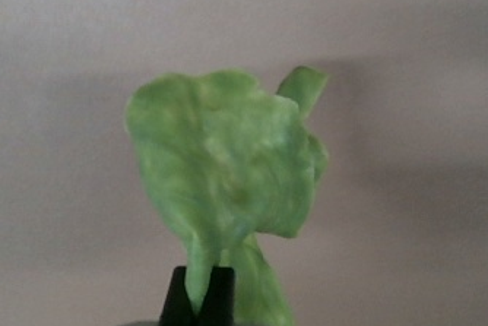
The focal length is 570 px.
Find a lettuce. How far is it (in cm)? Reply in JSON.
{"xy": [231, 163], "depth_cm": 15.8}
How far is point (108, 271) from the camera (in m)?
0.32
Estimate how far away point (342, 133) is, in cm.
28.5
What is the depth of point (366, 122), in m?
0.28
